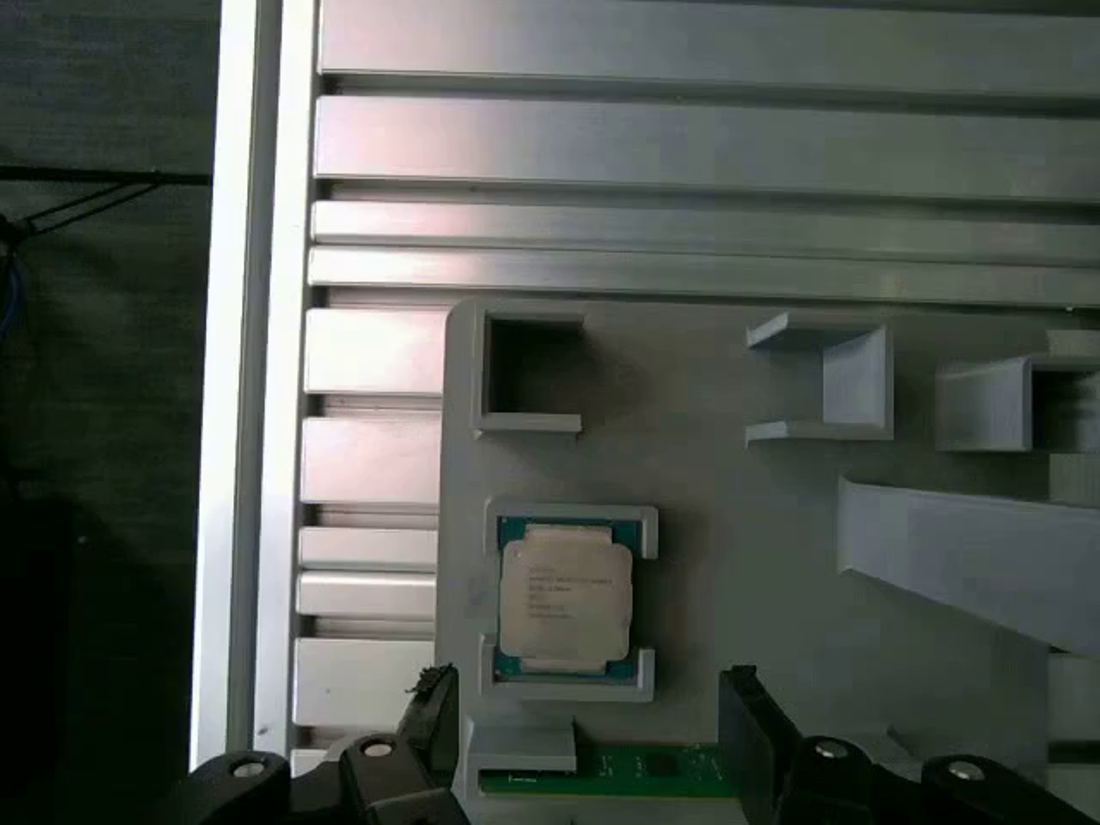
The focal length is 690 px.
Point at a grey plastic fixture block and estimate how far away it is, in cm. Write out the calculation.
Position in the image: (1033, 403)
Edges: (1017, 358), (1017, 451)
Apparent size = 451 - 358 = 93 px
True size ≈ 3.2 cm
Distance from the camera = focal length * true size / apparent size = 690 * 3.2 / 93 = 23.7 cm
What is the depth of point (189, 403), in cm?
112.5
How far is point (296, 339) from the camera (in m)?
0.275
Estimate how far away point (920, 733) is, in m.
0.265
